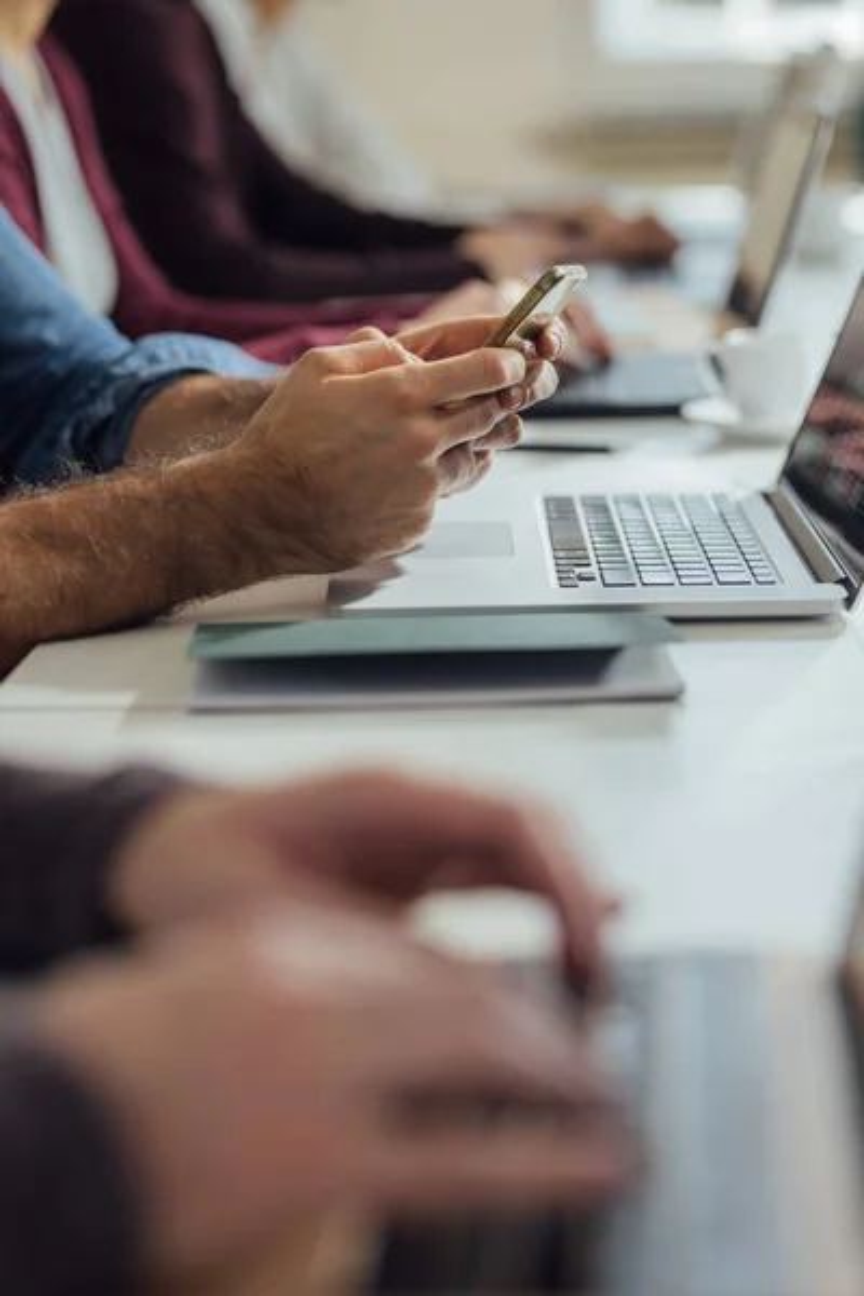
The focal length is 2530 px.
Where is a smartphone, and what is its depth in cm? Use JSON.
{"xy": [541, 305], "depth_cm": 121.9}
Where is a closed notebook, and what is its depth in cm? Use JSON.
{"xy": [433, 659], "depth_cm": 111.5}
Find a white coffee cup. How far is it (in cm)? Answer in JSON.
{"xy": [763, 374], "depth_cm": 153.6}
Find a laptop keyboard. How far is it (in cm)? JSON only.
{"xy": [655, 543], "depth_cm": 123.9}
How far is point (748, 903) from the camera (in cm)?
94.5
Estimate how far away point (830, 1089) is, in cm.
83.7
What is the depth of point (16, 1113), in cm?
76.6
